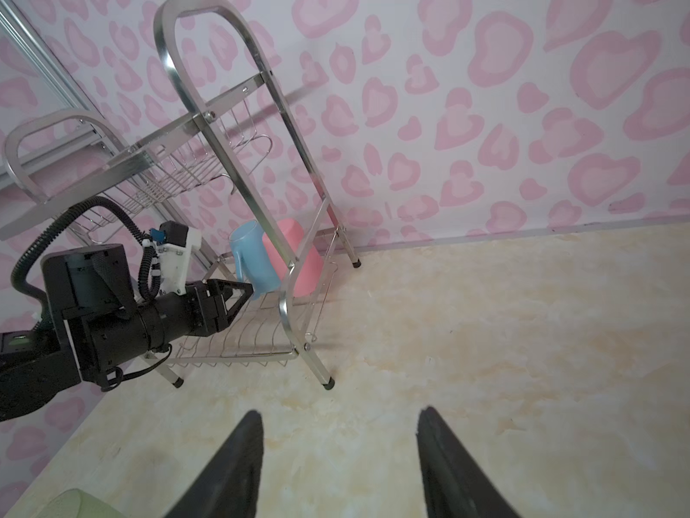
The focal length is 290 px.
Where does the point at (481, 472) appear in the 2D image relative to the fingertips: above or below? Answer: In the 2D image, the point at (481, 472) is below the fingertips.
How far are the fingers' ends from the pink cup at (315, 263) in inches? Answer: 15.2 in, roughly.
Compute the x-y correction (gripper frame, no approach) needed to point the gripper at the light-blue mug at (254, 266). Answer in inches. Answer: It's 5.3 in to the left and 5.6 in down in the gripper's frame.
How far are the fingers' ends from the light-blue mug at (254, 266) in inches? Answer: 16.6 in, roughly.
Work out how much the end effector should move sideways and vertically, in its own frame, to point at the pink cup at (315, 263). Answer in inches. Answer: To line the gripper up with the pink cup at (315, 263) in its own frame, it should move 1.2 in to the left and 5.1 in down.
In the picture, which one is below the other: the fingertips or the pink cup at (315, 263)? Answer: The fingertips appear below the pink cup at (315, 263) in the picture.
